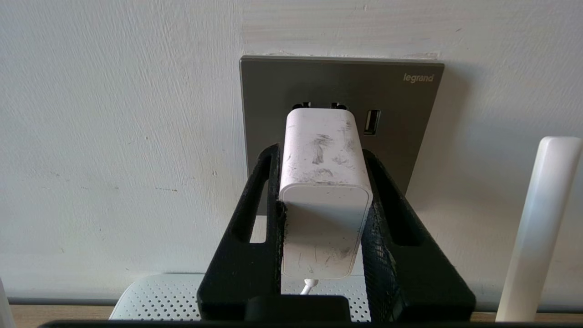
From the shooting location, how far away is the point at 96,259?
20.5 centimetres

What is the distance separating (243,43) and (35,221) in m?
0.176

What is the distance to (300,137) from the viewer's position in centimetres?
11.0

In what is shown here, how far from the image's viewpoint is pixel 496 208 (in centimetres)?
17.8

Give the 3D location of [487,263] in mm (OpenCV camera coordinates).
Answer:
(137, 66, 206)

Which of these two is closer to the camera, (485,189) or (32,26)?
(32,26)

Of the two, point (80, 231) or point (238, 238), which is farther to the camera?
point (80, 231)

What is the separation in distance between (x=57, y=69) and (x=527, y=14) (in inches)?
8.22

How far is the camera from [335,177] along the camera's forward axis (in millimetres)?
95

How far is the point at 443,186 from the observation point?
0.169 meters

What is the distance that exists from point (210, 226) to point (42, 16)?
131 millimetres

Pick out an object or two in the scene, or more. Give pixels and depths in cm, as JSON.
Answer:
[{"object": "adapter", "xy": [324, 182], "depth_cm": 9.3}, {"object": "wall socket", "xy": [400, 132], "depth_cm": 14.3}, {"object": "router", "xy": [150, 296], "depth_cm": 19.9}]

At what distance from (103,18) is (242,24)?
0.060m

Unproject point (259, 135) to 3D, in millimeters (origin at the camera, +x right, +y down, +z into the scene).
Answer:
(-15, -16, 144)

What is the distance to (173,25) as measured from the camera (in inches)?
5.01

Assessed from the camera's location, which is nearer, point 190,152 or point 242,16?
point 242,16

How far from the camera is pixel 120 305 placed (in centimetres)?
19.6

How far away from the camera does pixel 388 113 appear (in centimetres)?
13.8
